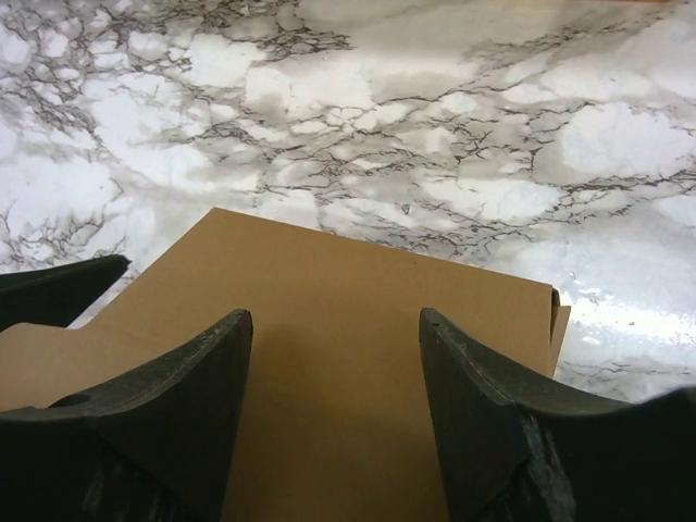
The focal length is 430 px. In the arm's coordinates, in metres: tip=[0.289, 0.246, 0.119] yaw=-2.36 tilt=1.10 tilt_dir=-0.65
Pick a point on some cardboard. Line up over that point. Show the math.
Cardboard: pixel (337, 440)
Going straight down, the gripper lands at: (341, 321)
Gap right in the image ≈ 0.005 m
Gap up in the image ≈ -0.037 m
Image right, in the arm's axes = (cos(yaw), sin(yaw)) = (cos(-2.36), sin(-2.36)) = (-0.710, -0.704)
Image up, in the arm's axes = (-sin(yaw), cos(yaw)) = (0.704, -0.710)
Move = gap right × image right + gap up × image up = 0.005 × (-0.710, -0.704) + (-0.037) × (0.704, -0.710) = (-0.030, 0.023) m
New position = tip + move = (0.289, 0.246) + (-0.030, 0.023) = (0.259, 0.269) m
Length of the move = √((-0.030)² + 0.023²) = 0.038 m
Already lined up (within 0.02 m)? 0.038 ≥ 0.02, so no
